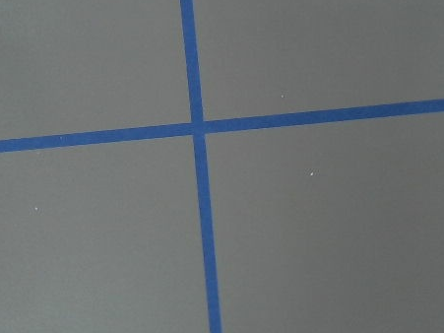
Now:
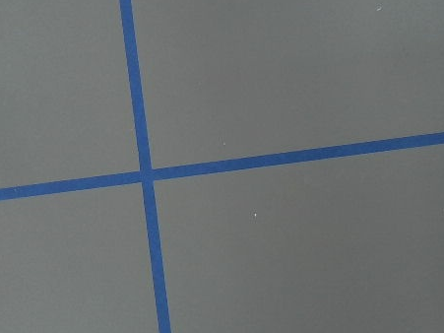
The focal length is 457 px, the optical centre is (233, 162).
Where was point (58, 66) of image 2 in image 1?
[106, 5]
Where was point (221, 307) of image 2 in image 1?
[271, 268]
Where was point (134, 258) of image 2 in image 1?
[183, 214]
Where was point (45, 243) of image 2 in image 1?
[92, 194]
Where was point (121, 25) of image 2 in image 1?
out of view
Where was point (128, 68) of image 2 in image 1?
[181, 9]
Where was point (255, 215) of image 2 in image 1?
[312, 174]
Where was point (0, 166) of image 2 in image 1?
[45, 112]
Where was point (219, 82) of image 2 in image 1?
[279, 28]
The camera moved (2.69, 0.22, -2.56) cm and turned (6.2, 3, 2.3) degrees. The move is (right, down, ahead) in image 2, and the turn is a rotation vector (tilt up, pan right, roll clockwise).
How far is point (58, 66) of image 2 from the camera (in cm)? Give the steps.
In image 1: (106, 5)
Lens distortion: small
Without the rotation = (106, 5) rotated by (-6.2, -3, -2.3) degrees = (79, 62)
Parallax in x = 79 − 58 = 21 px
Pixels from centre = 79 − 233 = -154 px
Depth = (focal length × move right − pixels from centre × move ahead) / parallax = (457 × 2.69 − (-154) × (-2.56)) / 21 = (1229.33 − 394.24) / 21 = 835.09 / 21 = 39.8 cm
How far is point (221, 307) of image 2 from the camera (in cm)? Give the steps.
In image 1: (271, 268)
Lens distortion: small
Without the rotation = (271, 268) rotated by (-6.2, -3, -2.3) degrees = (253, 320)
Parallax in x = 253 − 221 = 32 px
Pixels from centre = 253 − 233 = 20 px
Depth = (focal length × move right − pixels from centre × move ahead) / parallax = (457 × 2.69 − 20 × (-2.56)) / 32 = (1229.33 − (-51.2)) / 32 = 1280.53 / 32 = 40.0 cm
